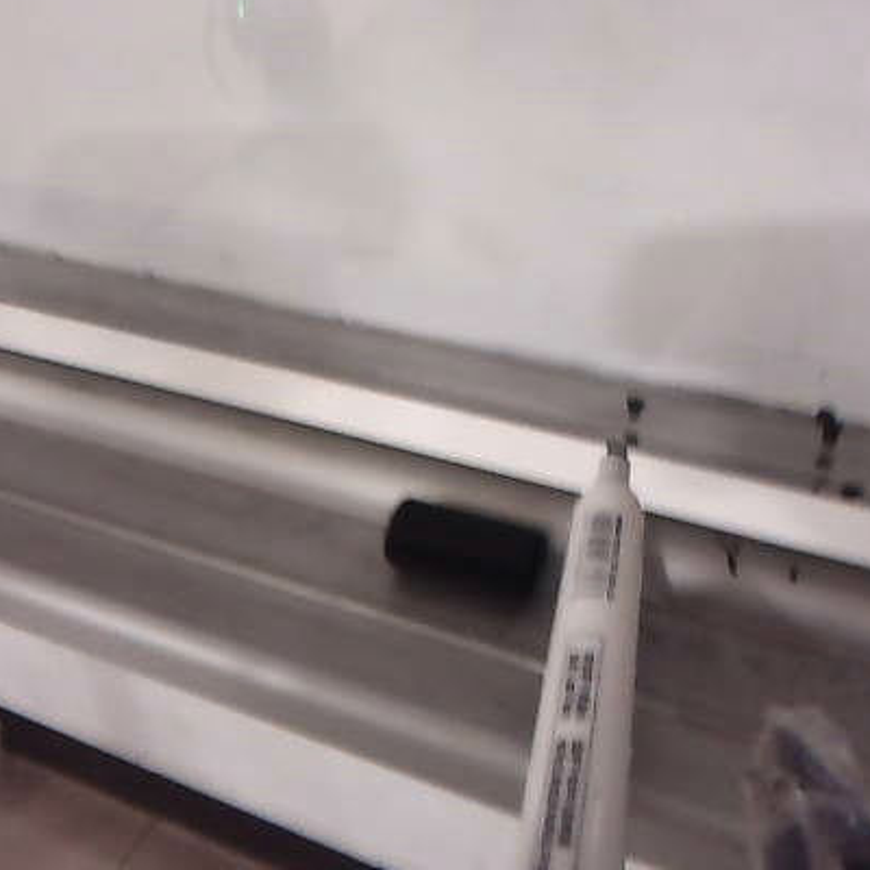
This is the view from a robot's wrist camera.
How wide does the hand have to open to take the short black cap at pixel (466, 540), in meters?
It measures about 0.013 meters.

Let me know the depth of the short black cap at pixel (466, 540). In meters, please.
0.205 meters or so.

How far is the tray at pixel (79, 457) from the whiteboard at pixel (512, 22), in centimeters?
It comes to 15.6 centimeters.

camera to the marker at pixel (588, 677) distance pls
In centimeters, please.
The marker at pixel (588, 677) sits about 15.9 centimeters away.

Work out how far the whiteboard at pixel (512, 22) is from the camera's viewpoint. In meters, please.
Depth: 0.166 meters.

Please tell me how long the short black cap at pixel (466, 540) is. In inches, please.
Roughly 1.3 inches.

